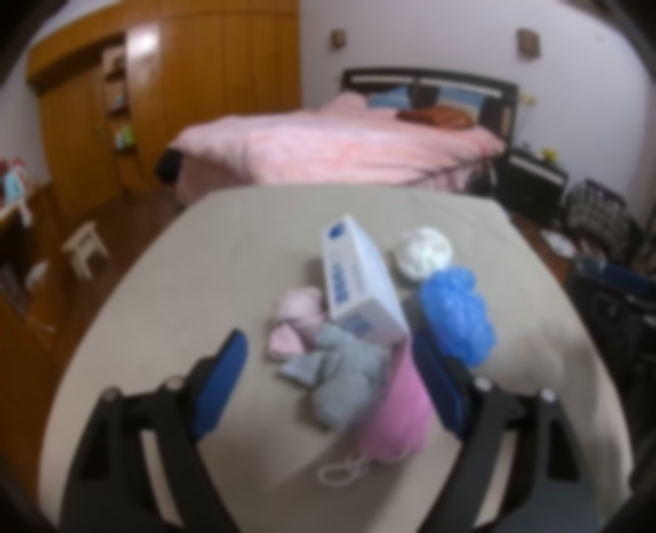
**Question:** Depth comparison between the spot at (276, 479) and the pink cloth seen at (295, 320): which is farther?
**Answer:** The pink cloth seen at (295, 320)

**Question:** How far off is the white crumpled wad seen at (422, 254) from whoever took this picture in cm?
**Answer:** 21.7 centimeters

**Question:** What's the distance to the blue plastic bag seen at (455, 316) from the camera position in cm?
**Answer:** 15.4 centimeters

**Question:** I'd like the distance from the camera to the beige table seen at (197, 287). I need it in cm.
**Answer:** 24.1 centimeters

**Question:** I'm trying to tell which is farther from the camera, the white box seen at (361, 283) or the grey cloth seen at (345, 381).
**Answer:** The white box

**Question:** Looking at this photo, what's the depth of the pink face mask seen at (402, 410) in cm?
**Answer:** 12.9 centimeters

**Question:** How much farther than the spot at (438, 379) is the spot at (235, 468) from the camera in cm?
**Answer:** 2.9 centimeters

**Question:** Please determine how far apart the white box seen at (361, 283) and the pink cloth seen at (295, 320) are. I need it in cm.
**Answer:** 5.1 centimeters

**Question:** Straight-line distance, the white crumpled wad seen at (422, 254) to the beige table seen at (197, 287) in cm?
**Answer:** 22.8 centimeters

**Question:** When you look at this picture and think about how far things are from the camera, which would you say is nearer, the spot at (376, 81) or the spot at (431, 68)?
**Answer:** The spot at (431, 68)

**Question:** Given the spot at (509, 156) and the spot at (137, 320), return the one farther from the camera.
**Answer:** The spot at (509, 156)

